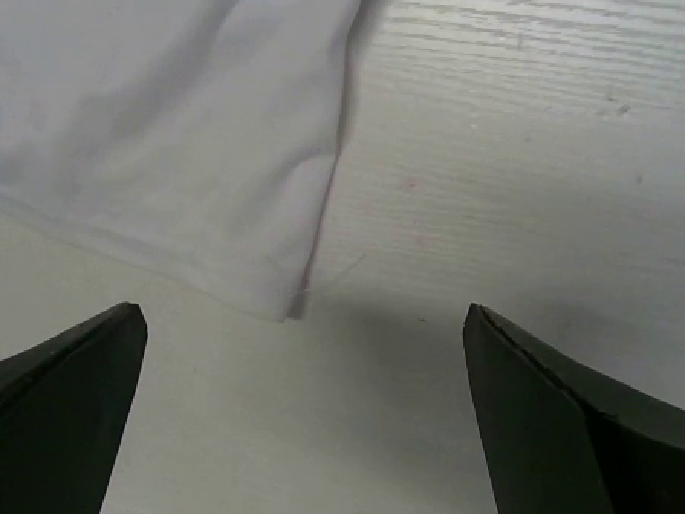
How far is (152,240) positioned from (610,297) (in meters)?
0.188

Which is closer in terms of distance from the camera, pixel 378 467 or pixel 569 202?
pixel 569 202

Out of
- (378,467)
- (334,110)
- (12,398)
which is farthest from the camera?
(378,467)

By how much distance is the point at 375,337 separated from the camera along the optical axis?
0.792 feet

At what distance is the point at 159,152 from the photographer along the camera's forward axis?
0.834 feet

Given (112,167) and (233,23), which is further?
(112,167)

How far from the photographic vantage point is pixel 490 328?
0.431 ft

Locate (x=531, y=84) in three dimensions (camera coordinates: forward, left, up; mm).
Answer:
(202, -64, 58)

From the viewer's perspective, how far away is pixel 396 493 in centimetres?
25.4

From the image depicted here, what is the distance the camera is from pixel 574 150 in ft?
0.665

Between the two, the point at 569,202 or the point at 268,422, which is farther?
the point at 268,422

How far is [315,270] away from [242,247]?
1.33 inches

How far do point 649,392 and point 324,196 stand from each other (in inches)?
5.40

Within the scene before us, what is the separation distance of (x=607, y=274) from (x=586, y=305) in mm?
13

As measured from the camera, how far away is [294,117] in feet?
0.759

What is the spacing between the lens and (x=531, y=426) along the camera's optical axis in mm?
105

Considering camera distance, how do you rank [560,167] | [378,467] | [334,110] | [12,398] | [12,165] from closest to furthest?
[12,398] < [560,167] < [334,110] < [378,467] < [12,165]

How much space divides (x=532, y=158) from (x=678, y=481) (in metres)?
0.160

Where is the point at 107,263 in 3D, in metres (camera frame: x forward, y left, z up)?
(0.277, 0.110, -0.003)

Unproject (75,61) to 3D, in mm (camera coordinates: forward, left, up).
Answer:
(257, 117, 85)

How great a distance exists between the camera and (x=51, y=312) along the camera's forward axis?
0.972 feet

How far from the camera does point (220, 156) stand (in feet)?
0.805

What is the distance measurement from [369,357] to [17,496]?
0.167 metres
